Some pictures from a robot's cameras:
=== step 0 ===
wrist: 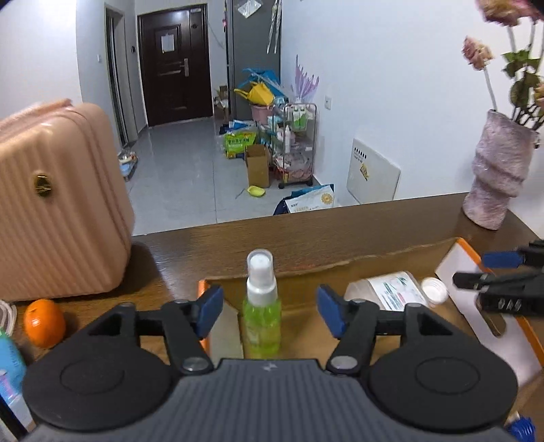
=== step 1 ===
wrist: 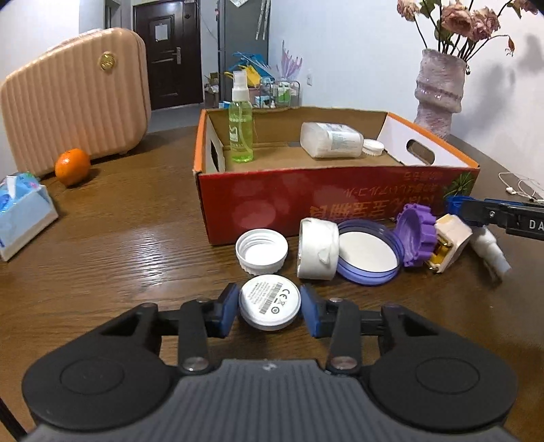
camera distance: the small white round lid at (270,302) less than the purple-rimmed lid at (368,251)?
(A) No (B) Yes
(B)
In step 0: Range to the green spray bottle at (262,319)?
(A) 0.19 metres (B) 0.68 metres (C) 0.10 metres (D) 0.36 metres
(A)
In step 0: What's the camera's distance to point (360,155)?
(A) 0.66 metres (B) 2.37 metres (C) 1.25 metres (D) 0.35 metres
(C)
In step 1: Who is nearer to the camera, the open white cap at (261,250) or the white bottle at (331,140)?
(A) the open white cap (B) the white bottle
(A)
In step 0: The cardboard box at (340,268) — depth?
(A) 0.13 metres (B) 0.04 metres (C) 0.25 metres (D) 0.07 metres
(C)
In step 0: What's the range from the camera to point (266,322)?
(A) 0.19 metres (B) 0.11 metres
(A)
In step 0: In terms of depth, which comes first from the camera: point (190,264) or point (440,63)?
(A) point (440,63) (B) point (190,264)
(B)
